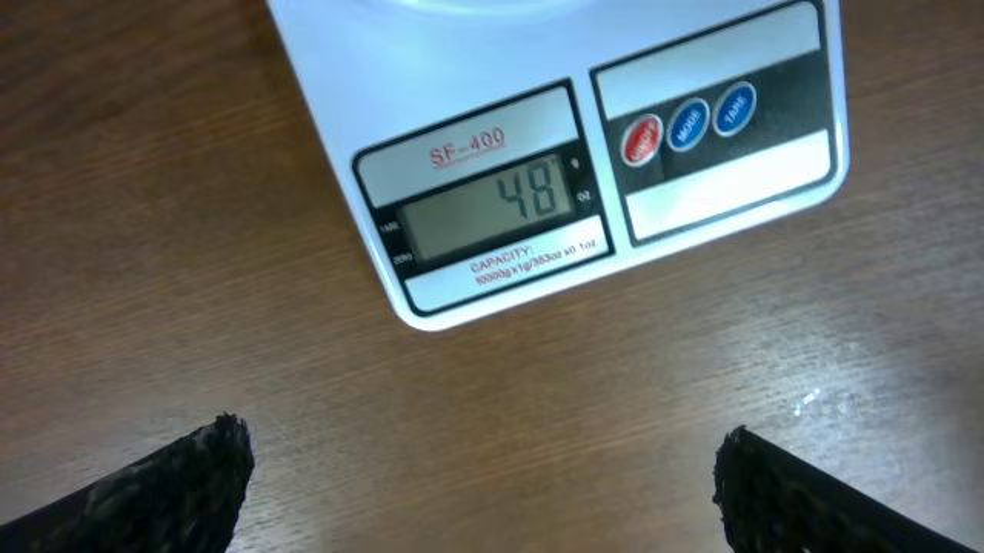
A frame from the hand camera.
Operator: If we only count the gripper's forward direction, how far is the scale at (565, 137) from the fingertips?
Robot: 3.2 inches
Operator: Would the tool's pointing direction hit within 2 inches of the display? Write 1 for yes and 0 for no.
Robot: 1
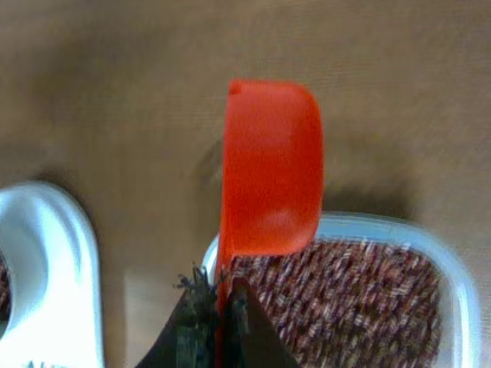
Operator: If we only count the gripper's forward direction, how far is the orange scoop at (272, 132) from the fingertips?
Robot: 0.8 inches
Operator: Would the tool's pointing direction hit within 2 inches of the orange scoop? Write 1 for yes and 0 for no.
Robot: 1
